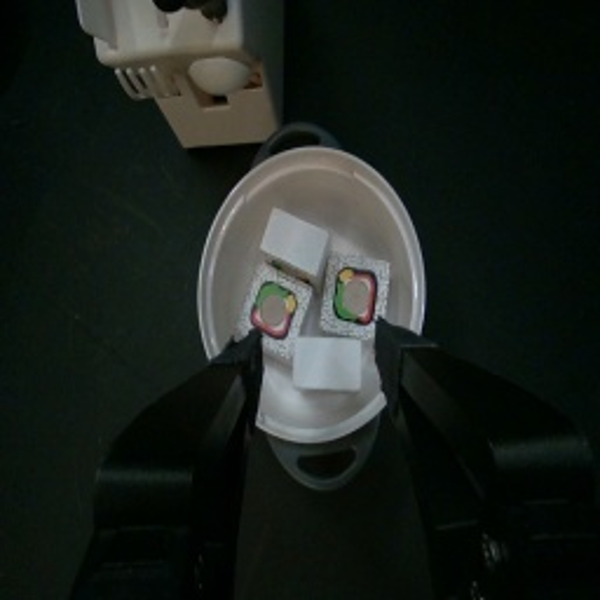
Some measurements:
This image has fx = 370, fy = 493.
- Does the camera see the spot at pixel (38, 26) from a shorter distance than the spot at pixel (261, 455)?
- no
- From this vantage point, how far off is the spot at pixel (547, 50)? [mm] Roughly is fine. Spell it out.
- three hundred sixteen millimetres
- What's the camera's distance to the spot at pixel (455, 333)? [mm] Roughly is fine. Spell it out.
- two hundred eighty-three millimetres
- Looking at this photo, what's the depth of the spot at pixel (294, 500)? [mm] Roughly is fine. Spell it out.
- two hundred seventy-eight millimetres
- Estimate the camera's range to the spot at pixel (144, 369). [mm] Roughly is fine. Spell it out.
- three hundred twelve millimetres
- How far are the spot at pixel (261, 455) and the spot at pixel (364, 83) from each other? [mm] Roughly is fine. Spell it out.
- two hundred sixty millimetres
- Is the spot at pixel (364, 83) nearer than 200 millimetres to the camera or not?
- no
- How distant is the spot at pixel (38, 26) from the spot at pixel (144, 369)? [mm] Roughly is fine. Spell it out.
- three hundred twenty-seven millimetres
